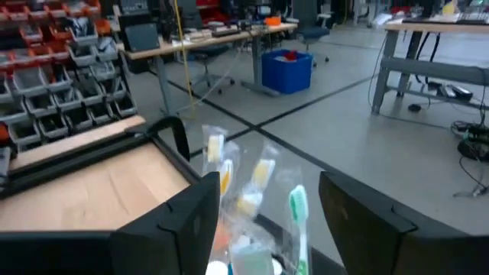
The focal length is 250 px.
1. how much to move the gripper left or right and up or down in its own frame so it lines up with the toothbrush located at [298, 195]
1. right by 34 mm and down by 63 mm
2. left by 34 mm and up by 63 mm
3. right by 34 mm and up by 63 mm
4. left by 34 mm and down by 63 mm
1. right by 34 mm and down by 63 mm
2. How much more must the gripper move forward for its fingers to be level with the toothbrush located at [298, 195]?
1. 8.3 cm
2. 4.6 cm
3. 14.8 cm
1. 8.3 cm
